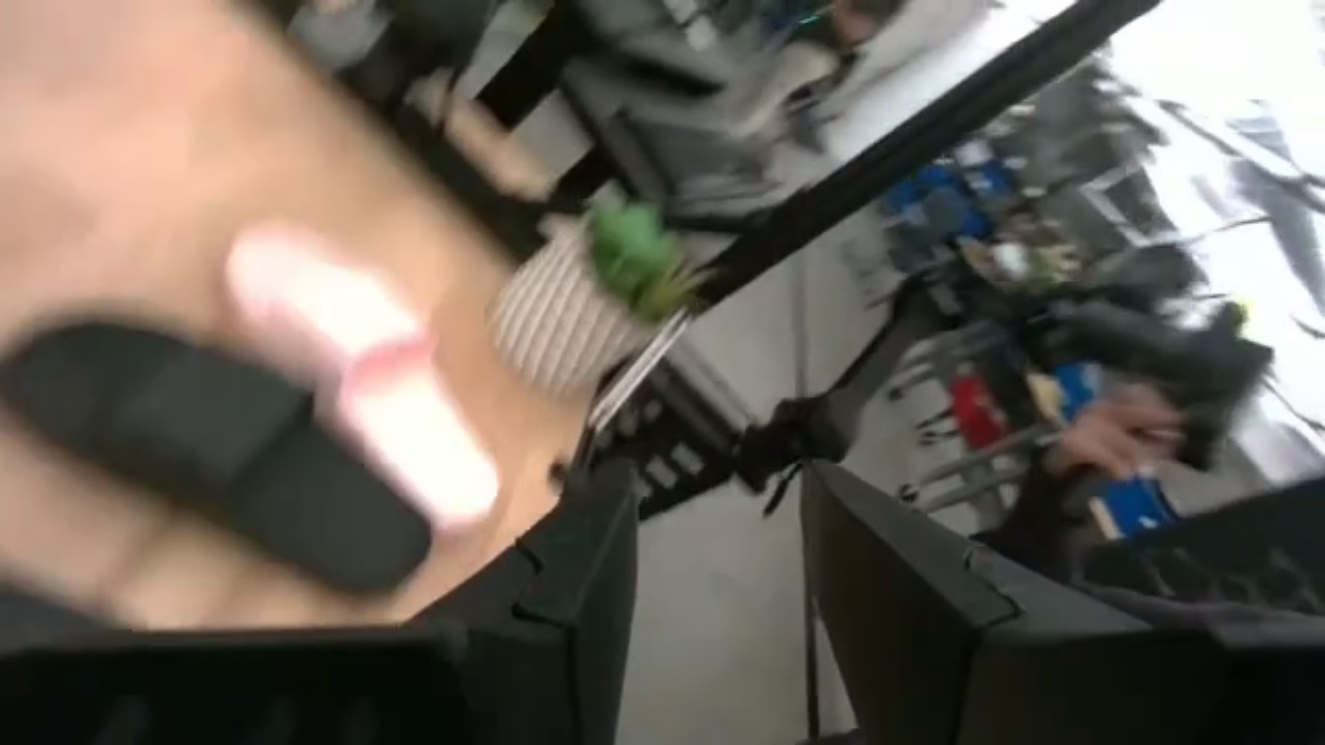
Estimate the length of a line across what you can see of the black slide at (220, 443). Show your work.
Actual span ≈ 8.4 cm
Edge pixels: (187, 508), (261, 367)
Span in the image = √((261 − 187)² + (508 − 367)²) = 159 px
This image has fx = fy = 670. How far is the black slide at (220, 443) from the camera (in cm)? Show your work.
Depth = focal length × actual span / span in the image = 670 × 8.4 / 159 = 35.4 cm
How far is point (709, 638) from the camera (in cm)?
197.6
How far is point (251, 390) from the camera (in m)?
0.377
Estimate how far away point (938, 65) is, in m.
3.462
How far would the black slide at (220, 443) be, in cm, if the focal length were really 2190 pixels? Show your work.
Depth = focal length × actual span / span in the image = 2190 × 8.4 / 159 = 115.7 cm
